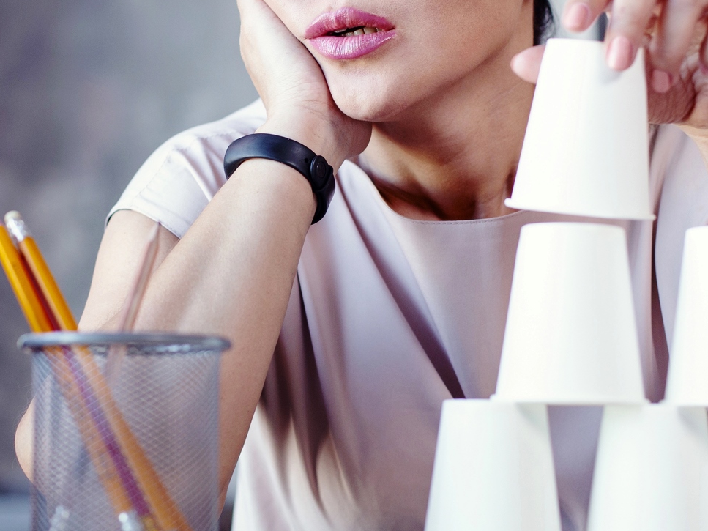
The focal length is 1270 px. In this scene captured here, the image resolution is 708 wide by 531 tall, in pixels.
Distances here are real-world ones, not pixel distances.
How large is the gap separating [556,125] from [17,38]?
3.87 meters

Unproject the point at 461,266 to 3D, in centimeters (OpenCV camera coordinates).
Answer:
(9, 0, 113)

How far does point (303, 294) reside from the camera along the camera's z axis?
3.70 ft

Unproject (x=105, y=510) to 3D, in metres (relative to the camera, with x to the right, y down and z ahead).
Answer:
(-0.12, 0.12, 0.61)

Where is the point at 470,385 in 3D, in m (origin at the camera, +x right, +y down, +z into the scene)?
(0.10, 0.10, 1.10)

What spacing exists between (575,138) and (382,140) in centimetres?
54

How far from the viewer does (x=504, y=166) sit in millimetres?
1229

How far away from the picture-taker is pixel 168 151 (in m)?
1.10

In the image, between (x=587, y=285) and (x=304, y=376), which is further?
(x=304, y=376)

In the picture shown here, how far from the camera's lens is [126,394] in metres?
0.61

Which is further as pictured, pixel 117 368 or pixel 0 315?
pixel 0 315

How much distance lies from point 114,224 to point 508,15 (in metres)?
0.41

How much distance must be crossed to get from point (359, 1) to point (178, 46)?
3.30 m

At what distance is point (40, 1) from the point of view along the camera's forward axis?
426 cm

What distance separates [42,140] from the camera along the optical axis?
167 inches

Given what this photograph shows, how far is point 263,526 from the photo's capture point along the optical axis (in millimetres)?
1136

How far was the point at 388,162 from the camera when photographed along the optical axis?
3.98 ft

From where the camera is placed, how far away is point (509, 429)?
2.05 feet

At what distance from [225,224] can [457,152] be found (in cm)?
38

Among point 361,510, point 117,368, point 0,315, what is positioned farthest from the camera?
point 0,315

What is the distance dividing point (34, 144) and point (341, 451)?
3380 millimetres

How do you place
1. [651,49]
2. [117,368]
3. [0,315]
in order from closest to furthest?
1. [117,368]
2. [651,49]
3. [0,315]

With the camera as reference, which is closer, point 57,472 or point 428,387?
point 57,472
